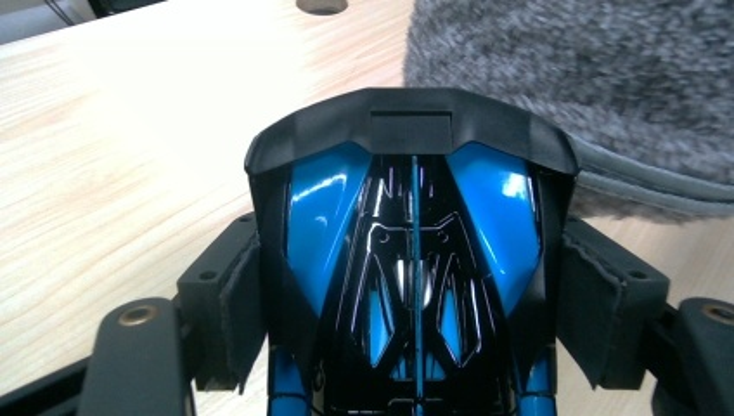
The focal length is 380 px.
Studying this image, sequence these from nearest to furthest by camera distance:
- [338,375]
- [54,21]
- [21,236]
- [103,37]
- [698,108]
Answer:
[338,375] < [698,108] < [21,236] < [103,37] < [54,21]

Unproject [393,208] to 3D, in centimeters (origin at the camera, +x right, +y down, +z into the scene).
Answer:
(0.5, 0.0, 7.4)

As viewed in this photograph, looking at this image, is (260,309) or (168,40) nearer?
(260,309)

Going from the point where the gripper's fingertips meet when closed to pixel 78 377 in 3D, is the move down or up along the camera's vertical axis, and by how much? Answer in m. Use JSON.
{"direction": "down", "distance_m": 0.018}

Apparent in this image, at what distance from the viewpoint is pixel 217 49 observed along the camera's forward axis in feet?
0.984

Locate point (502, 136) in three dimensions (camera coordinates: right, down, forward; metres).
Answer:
(0.027, -0.014, 0.074)

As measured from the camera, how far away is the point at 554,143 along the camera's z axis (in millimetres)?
74

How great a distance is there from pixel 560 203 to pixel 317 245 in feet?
0.163

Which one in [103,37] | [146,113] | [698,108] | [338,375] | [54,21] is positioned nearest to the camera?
[338,375]

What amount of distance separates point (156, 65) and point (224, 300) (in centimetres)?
28.7

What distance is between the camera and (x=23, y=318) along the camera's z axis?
6.57 inches

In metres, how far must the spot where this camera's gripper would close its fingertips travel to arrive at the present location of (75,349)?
0.153

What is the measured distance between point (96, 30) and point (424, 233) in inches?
14.22

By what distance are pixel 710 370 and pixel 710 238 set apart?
236 mm

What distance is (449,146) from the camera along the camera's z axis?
74 mm

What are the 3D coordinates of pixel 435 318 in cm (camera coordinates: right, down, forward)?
(1.3, 2.1, 7.1)

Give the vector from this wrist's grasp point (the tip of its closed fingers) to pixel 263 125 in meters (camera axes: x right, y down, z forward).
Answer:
(-0.079, -0.063, 0.137)

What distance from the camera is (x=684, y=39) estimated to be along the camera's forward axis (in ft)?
0.291

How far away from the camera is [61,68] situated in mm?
273

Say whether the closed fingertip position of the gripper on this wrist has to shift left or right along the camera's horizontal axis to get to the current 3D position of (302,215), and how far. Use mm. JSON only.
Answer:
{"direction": "left", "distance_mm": 22}

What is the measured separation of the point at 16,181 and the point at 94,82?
93 millimetres

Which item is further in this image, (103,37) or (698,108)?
(103,37)

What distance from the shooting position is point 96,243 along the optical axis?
191 mm

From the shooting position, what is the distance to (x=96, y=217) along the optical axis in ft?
0.657

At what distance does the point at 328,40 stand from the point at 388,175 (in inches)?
11.04

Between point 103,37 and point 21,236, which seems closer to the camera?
point 21,236

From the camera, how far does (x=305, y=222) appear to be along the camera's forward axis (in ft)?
0.241
